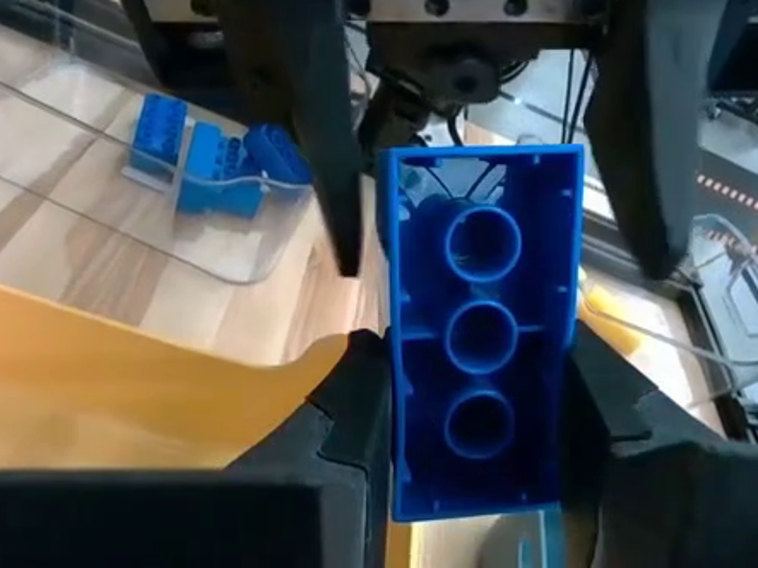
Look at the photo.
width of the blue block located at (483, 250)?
30 millimetres
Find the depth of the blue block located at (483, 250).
94 millimetres
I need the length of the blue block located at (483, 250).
62 millimetres
